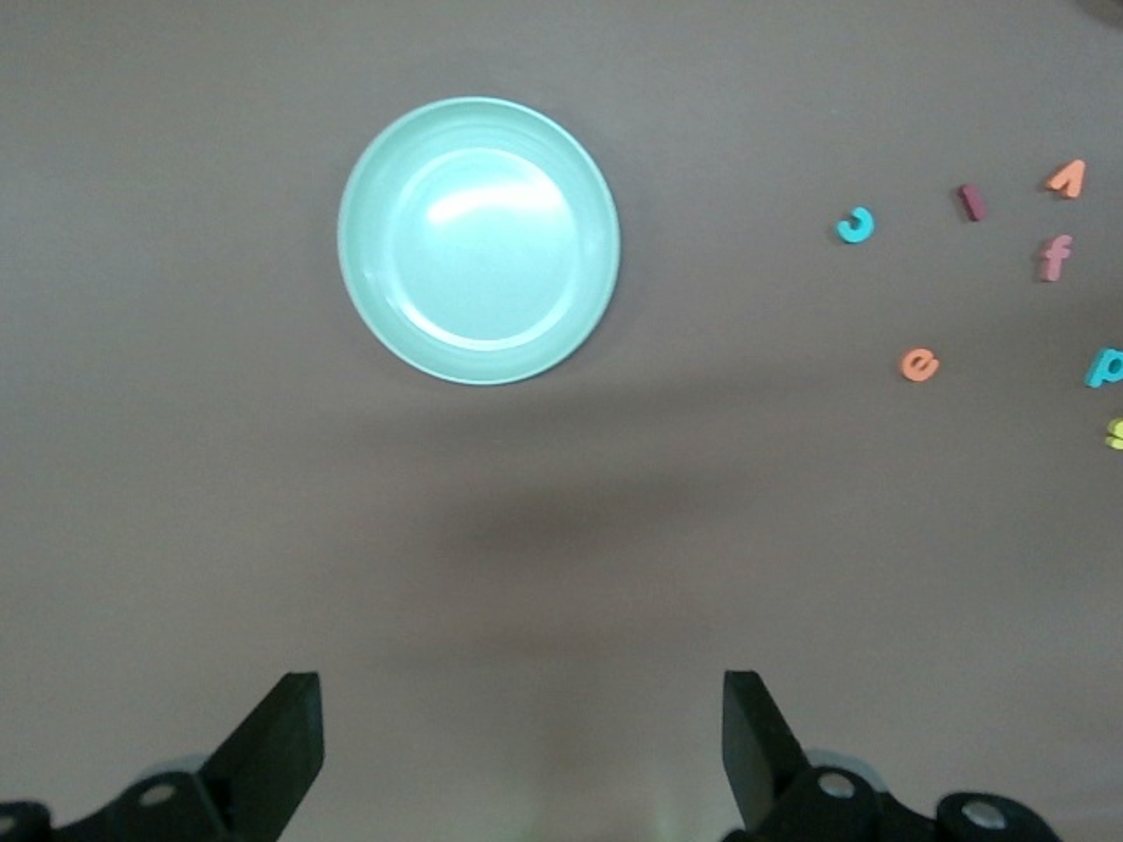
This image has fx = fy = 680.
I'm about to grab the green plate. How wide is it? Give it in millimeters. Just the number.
199

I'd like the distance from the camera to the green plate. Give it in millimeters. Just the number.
499

